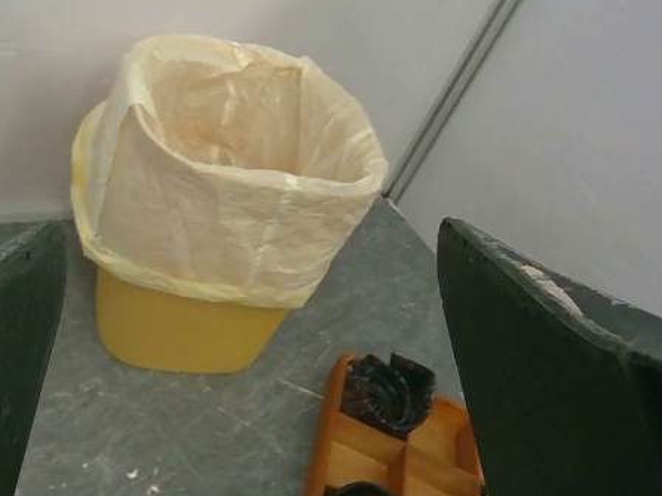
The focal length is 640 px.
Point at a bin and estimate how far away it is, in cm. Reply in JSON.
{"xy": [175, 324], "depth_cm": 65.3}
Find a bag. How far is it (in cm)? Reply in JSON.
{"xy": [229, 178], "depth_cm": 52.3}
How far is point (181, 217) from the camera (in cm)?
55.5
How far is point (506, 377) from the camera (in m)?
0.108
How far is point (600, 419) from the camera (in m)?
0.079
